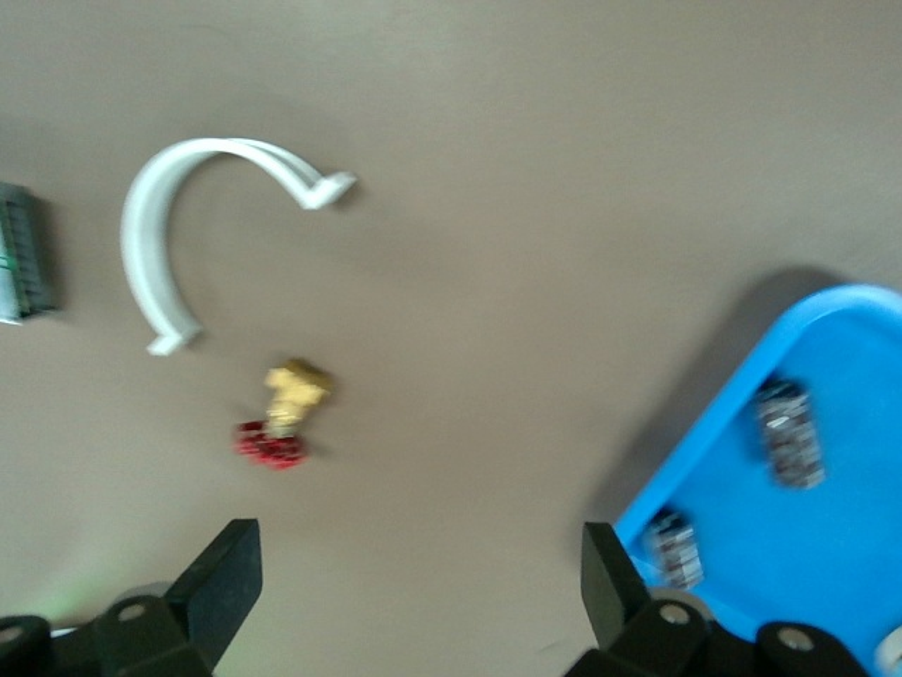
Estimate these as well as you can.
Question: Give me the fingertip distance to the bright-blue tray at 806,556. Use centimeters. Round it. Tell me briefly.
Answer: 32 cm from the fingertips.

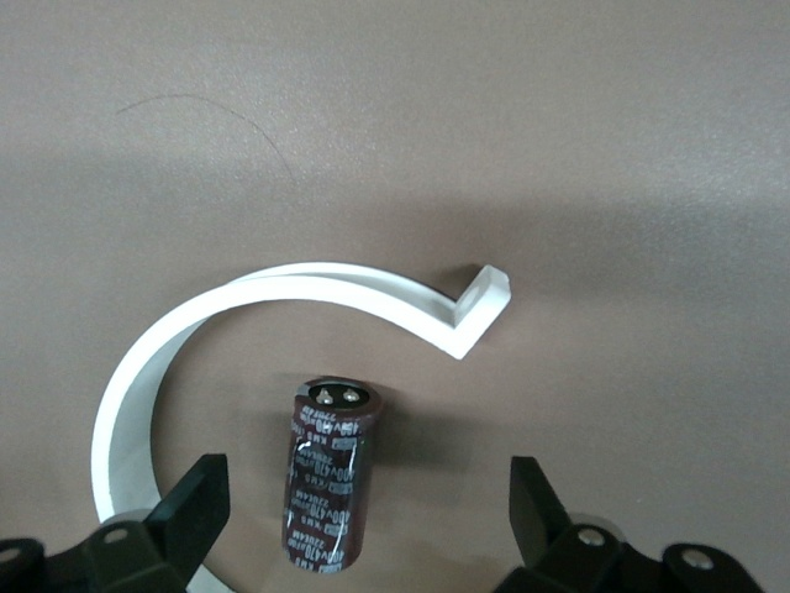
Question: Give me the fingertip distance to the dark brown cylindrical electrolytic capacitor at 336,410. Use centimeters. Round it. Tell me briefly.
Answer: 3 cm from the fingertips.

